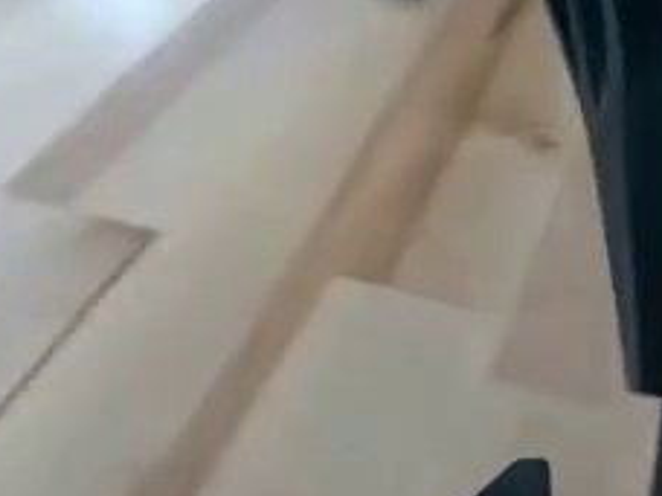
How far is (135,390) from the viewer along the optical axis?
7.99 inches

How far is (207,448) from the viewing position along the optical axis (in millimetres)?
190

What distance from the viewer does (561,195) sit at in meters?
0.251

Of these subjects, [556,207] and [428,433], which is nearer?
[428,433]

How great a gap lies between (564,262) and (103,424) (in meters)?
0.110

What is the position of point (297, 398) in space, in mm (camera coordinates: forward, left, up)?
(199, 6, -31)

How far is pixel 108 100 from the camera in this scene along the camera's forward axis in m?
0.287

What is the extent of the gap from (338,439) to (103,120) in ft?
0.424

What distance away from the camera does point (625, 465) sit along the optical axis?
0.591 feet

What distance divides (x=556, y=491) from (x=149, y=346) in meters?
0.091

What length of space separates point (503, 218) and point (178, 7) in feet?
0.461

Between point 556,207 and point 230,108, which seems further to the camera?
point 230,108

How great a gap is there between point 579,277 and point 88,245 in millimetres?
115

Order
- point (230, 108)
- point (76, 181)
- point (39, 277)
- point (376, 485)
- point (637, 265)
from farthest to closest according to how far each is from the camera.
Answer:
point (230, 108), point (76, 181), point (39, 277), point (376, 485), point (637, 265)

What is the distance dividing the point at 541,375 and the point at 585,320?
0.021 metres

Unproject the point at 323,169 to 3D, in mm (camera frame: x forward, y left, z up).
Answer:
(261, 1, 20)

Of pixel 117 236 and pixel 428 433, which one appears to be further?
pixel 117 236

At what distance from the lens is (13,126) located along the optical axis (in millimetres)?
277

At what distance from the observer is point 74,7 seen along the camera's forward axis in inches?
12.90

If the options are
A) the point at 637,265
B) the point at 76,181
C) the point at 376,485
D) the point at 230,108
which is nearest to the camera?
the point at 637,265

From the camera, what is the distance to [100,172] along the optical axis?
0.261m

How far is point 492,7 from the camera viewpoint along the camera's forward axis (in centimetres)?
33.1

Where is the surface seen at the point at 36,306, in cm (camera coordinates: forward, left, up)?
(22.3, 6.1, -1.3)
